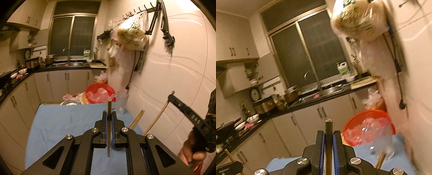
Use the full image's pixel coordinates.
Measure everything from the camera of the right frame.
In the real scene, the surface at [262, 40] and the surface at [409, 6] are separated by 2.34 m, point to point.
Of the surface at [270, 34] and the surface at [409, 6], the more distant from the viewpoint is the surface at [270, 34].
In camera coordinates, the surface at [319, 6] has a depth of 1.97 m.
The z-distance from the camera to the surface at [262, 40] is 2.13 m.
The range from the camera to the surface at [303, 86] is 2.28 m.
